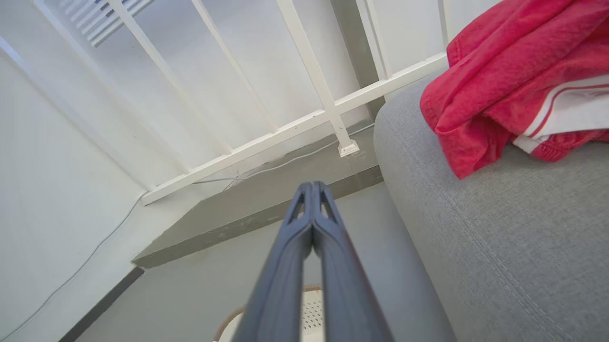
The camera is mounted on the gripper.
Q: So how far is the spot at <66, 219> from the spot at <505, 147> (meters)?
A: Estimated: 1.194 m.
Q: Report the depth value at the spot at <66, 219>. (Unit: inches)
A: Roughly 30.7 in.
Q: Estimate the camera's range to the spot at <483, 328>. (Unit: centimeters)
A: 20.1 cm or so.
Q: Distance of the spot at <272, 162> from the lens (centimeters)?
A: Close to 106.1 cm.
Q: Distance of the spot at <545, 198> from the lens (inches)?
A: Looks like 7.3 in.
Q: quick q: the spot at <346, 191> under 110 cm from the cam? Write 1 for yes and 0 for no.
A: 1
